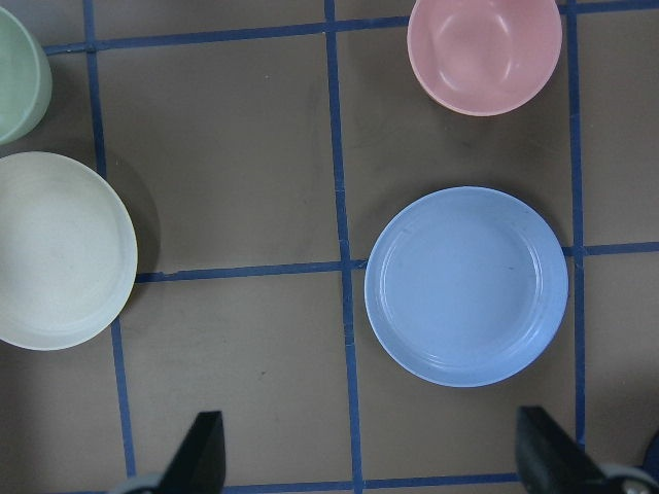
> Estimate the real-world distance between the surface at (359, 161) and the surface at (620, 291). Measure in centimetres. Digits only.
30.3
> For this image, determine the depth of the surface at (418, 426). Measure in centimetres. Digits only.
51.0
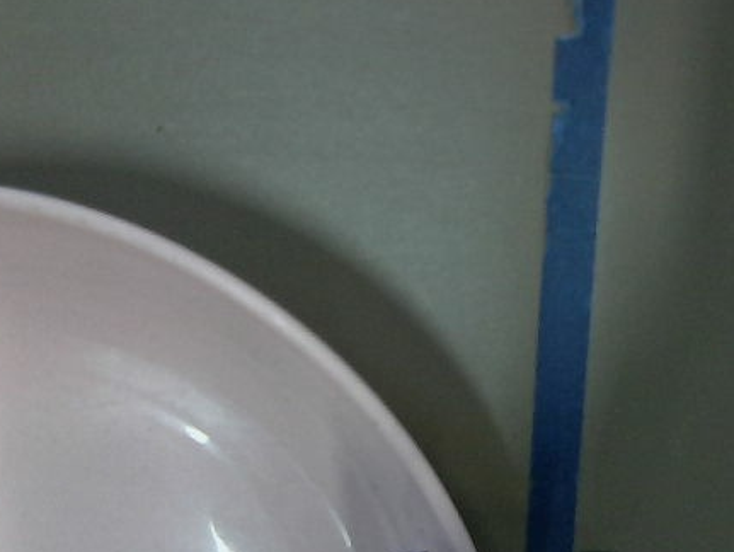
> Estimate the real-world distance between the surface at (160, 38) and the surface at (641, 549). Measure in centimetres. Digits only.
14.4
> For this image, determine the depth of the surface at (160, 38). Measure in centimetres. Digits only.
16.1
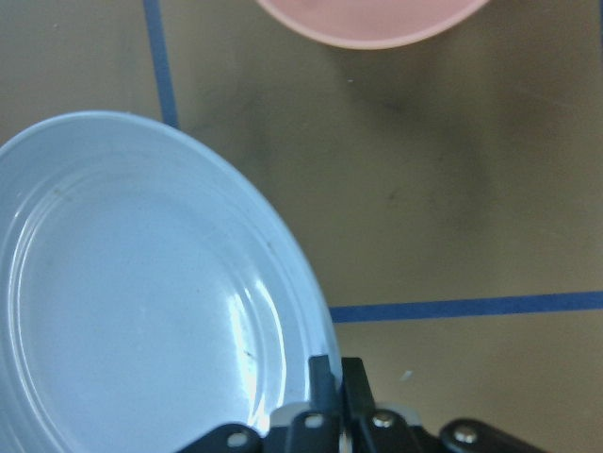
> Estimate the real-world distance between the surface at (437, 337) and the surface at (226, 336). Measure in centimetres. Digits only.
12.4
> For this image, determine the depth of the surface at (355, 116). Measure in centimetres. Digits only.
24.0
